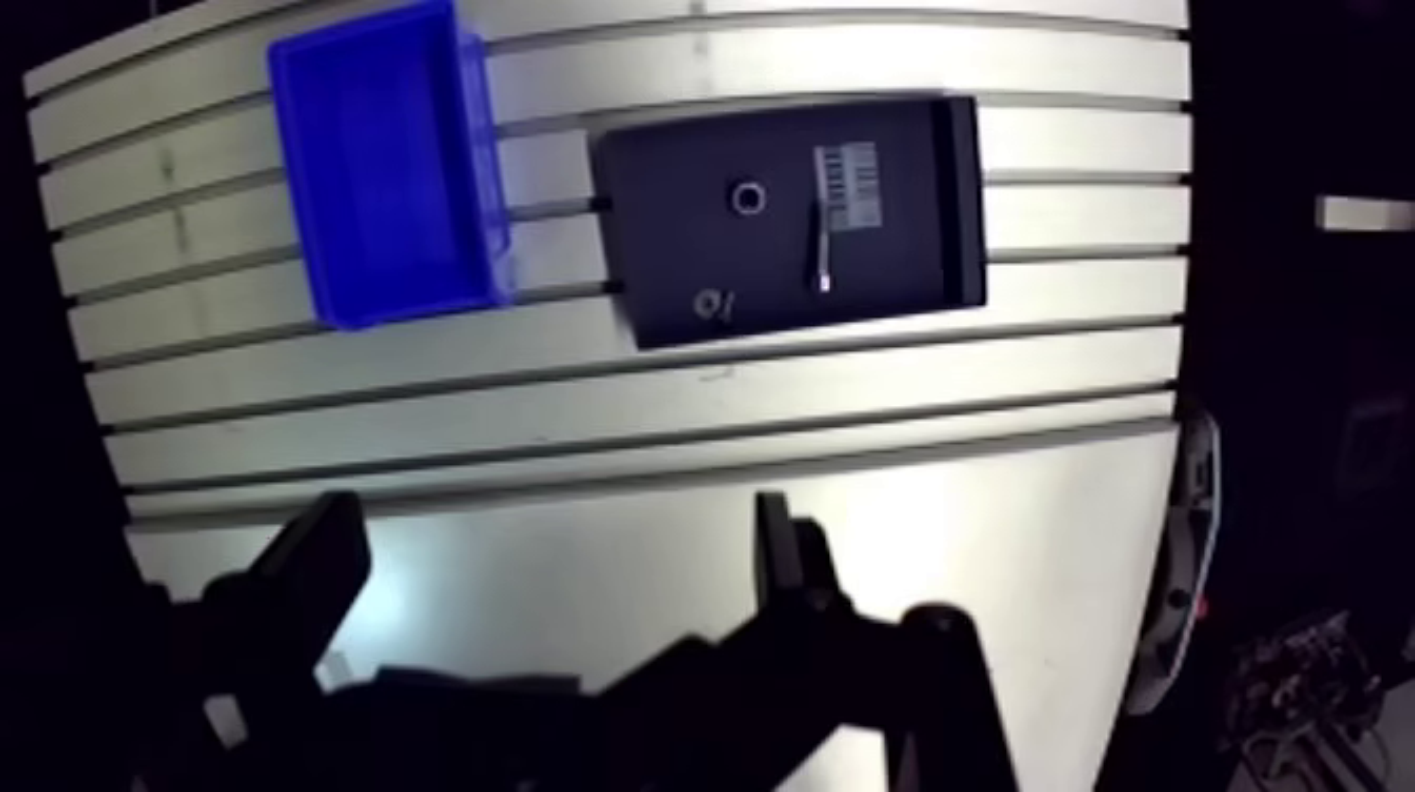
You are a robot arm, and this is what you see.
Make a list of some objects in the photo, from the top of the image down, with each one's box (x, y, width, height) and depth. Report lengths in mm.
1. blue plastic bin: [267, 0, 245, 329]; 424 mm
2. metal bolt: [729, 181, 40, 36]; 447 mm

